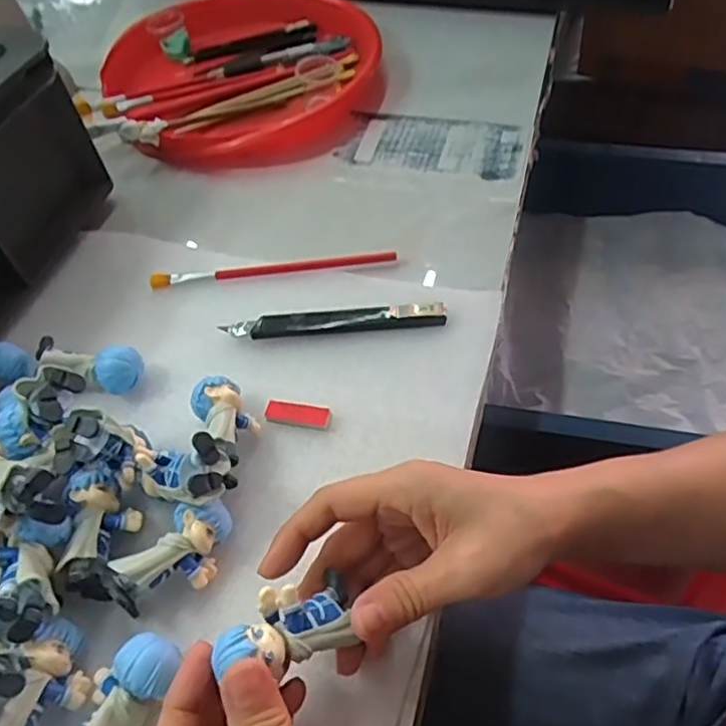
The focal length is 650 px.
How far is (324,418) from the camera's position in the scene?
36.8 cm

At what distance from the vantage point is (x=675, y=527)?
11.93 inches

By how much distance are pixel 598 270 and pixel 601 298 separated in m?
0.061

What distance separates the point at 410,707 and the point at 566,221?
0.687m

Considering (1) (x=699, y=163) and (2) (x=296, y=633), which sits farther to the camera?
(1) (x=699, y=163)

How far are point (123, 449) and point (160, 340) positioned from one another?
0.106 m

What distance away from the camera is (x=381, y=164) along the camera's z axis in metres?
0.527

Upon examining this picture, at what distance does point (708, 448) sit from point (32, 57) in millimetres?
463

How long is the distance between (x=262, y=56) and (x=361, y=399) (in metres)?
0.403

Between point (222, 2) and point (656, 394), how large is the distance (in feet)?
1.960

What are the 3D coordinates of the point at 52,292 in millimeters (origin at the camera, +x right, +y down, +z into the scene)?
(-213, -48, 453)

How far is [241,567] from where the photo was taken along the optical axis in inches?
12.64

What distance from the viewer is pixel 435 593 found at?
0.840 feet

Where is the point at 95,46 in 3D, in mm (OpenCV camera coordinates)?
(-288, -341, 716)

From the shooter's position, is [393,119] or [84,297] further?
[393,119]

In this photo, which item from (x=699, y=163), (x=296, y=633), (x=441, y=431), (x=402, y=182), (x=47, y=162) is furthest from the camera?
(x=699, y=163)

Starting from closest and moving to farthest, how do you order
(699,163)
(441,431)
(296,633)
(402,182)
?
(296,633) < (441,431) < (402,182) < (699,163)

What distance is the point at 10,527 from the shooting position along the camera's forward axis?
296 millimetres

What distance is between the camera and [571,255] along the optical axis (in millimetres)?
786

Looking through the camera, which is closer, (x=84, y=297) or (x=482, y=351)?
(x=482, y=351)

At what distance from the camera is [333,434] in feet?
1.196

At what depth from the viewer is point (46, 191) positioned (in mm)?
462

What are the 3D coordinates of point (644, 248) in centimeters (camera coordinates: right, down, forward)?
(33.7, -13.7, 76.9)
